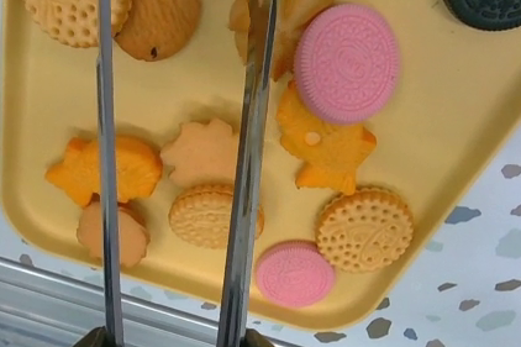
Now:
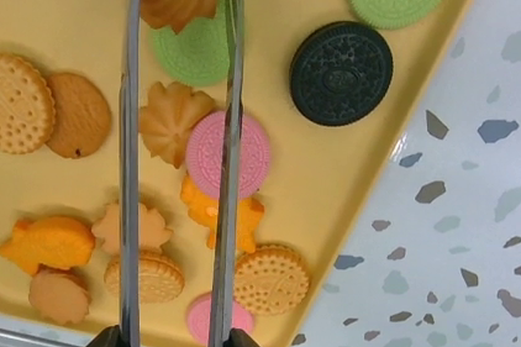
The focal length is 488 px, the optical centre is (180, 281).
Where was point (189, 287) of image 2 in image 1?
[267, 232]
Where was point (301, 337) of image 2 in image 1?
[386, 302]
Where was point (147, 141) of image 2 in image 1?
[241, 42]
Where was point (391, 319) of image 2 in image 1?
[497, 287]
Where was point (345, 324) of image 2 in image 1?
[439, 289]
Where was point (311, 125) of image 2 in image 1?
[456, 31]
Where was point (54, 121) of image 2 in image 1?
[130, 6]
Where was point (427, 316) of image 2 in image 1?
out of view
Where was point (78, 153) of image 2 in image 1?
[154, 54]
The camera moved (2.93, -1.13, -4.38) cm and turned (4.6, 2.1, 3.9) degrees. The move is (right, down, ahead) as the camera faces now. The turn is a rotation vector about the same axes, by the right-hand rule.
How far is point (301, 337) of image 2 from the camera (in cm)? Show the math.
In image 1: (386, 302)
Lens distortion: small
With the camera's turn undone = (386, 302) rotated by (-4.6, -2.1, -3.9) degrees = (369, 327)
Parallax in x = 369 - 301 = 68 px
Pixels from centre = 369 - 180 = 189 px
Depth = (focal length * move right - pixels from centre * move ahead) / parallax = (488 * 2.93 - 189 * (-4.38)) / 68 = (1429.84 - (-827.82)) / 68 = 2257.66 / 68 = 33.2 cm
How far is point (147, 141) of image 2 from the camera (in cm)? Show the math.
In image 1: (241, 42)
Lens distortion: small
With the camera's turn undone = (241, 42) rotated by (-4.6, -2.1, -3.9) degrees = (207, 87)
Parallax in x = 207 - 147 = 60 px
Pixels from centre = 207 - 180 = 27 px
Depth = (focal length * move right - pixels from centre * move ahead) / parallax = (488 * 2.93 - 27 * (-4.38)) / 60 = (1429.84 - (-118.26)) / 60 = 1548.1 / 60 = 25.8 cm
